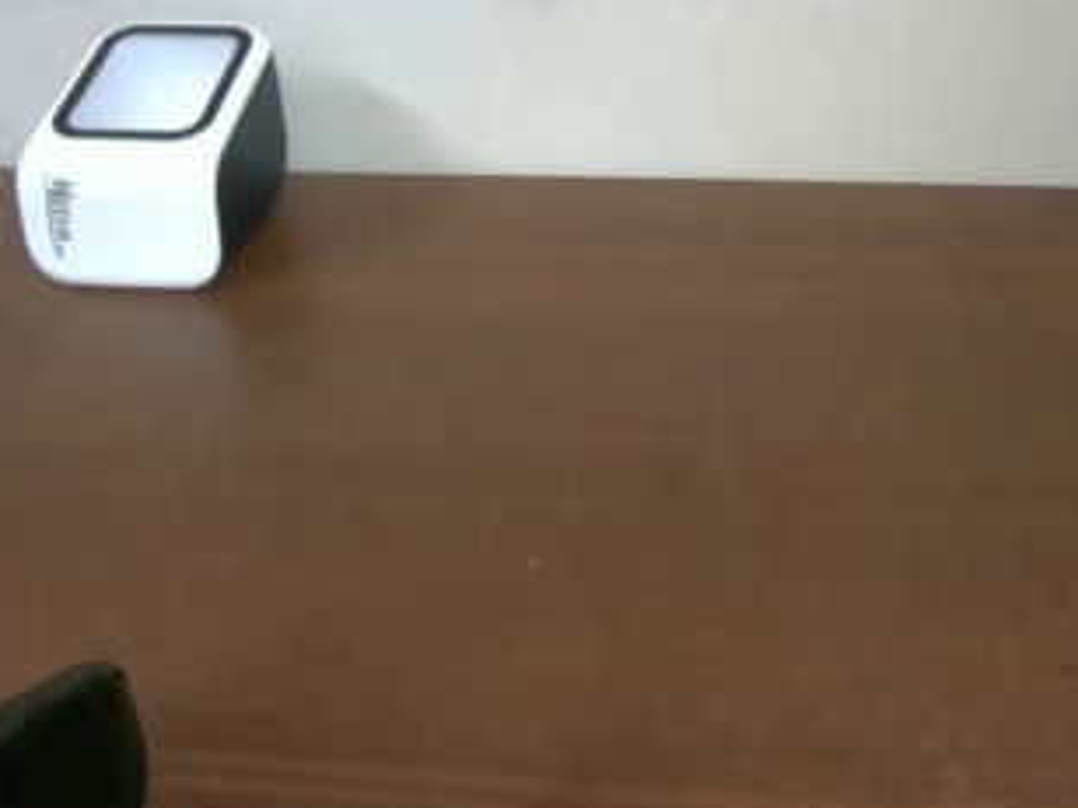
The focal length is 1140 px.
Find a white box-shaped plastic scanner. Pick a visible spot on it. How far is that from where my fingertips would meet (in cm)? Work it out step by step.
Where the fingertips would meet: pixel (683, 727), depth: about 9.5 cm
White box-shaped plastic scanner: pixel (155, 145), depth: about 49.3 cm
Ahead = object depth - fingertip depth = 49.3 - 9.5 = 39.8 cm
Right of the fingertips: about -23.1 cm
Down from the fingertips: about -10.7 cm
Total distance = sqrt(ahead^2 + right^2 + down^2) = sqrt(39.8^2 + (-23.1)^2 + (-10.7)^2) = 47.2 cm
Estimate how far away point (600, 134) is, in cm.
62.4
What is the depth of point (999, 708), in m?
0.31
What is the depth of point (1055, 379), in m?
0.46
